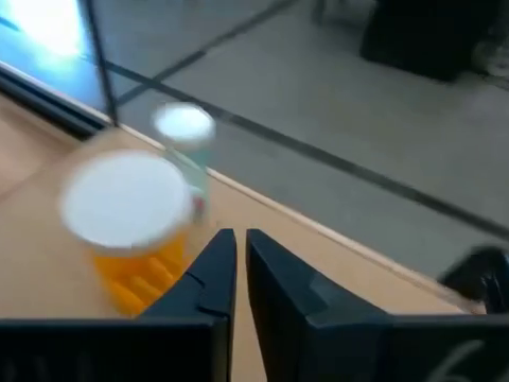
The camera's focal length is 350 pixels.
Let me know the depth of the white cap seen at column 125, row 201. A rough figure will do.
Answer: Approx. 123 mm
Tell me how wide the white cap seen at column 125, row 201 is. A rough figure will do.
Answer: Approx. 44 mm
